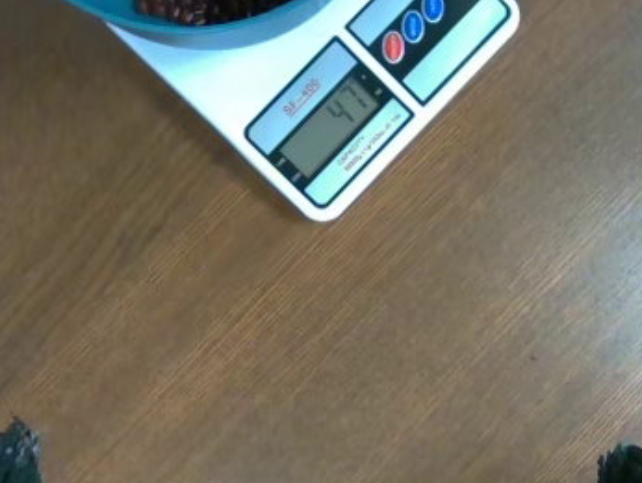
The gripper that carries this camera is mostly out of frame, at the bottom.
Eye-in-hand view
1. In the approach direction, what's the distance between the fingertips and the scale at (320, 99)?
23.3 cm forward.
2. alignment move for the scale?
Translate 0.4 cm to the left and 1.2 cm up.
